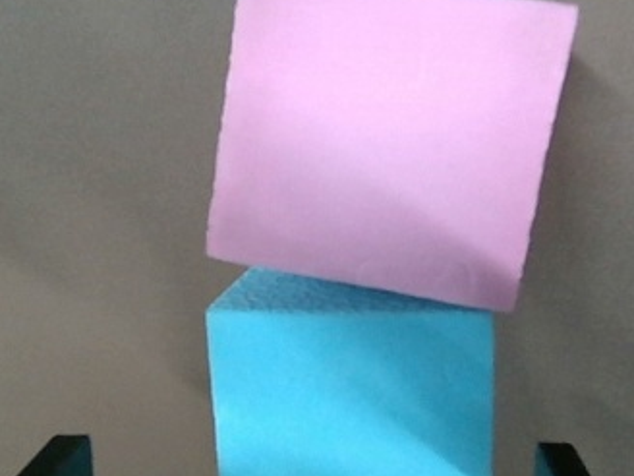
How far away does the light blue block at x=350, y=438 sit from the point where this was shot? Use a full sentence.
The light blue block at x=350, y=438 lies at roughly 6.3 inches from the camera.
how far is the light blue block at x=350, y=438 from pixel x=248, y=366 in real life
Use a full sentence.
Going straight from pixel x=248, y=366 to the light blue block at x=350, y=438 covers 1.0 inches.
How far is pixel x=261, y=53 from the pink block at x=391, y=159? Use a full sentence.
The straight-line distance between pixel x=261, y=53 and the pink block at x=391, y=159 is 1.3 inches.
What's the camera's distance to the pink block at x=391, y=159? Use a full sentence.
The pink block at x=391, y=159 lies at roughly 5.6 inches from the camera.
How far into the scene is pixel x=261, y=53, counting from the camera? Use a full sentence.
Pixel x=261, y=53 lies at roughly 5.7 inches from the camera.
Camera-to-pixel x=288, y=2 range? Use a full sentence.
The z-distance from the camera to pixel x=288, y=2 is 5.5 inches.
